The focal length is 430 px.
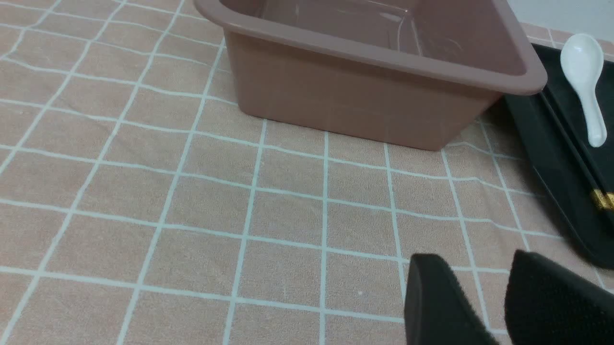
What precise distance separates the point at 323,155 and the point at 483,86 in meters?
0.114

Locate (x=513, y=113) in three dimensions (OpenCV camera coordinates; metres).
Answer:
(0.171, -0.054, 0.363)

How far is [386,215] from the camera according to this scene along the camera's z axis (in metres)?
0.286

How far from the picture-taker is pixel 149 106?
0.305 m

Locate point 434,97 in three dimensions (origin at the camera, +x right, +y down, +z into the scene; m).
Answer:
(0.082, -0.053, 0.286)

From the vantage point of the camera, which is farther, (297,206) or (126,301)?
(297,206)

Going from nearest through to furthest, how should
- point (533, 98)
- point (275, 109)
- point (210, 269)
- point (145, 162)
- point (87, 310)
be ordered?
1. point (87, 310)
2. point (210, 269)
3. point (145, 162)
4. point (275, 109)
5. point (533, 98)

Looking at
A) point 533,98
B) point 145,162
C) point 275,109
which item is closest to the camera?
point 145,162

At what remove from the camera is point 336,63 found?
0.267 metres

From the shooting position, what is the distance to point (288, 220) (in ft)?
0.867

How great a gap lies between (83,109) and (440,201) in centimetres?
25.1

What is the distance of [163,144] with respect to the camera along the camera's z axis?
0.284 m

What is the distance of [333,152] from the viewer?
1.040 ft

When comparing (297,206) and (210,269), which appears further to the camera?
(297,206)

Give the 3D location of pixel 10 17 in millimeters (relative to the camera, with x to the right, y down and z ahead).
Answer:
(-233, -126, 337)

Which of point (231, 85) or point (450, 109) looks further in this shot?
point (231, 85)

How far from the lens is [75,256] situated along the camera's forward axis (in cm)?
21.8

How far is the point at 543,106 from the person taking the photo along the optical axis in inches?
16.05

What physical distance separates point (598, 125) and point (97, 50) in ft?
1.463

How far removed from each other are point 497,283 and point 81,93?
0.300 meters

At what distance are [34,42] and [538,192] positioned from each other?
0.400m

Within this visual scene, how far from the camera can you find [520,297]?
0.107m

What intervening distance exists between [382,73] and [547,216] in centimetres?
17.0
